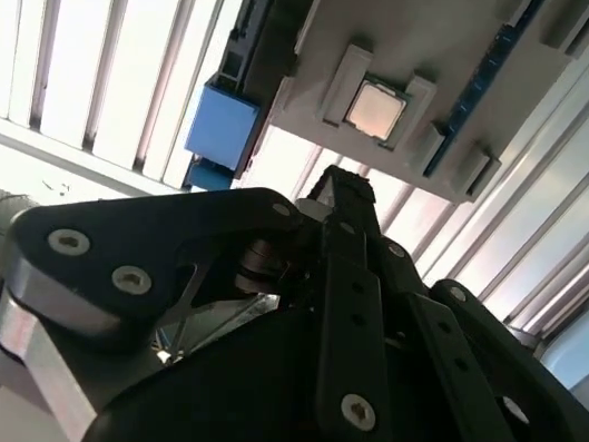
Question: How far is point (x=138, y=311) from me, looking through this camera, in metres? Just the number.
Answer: 0.070

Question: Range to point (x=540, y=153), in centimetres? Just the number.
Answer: 32.2

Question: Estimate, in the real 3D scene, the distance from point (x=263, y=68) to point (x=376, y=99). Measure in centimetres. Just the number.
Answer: 15.8

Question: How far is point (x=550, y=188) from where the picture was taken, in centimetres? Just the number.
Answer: 33.7

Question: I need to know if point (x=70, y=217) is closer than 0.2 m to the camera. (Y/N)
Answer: Y

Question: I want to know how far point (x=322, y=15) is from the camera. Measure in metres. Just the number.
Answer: 0.275

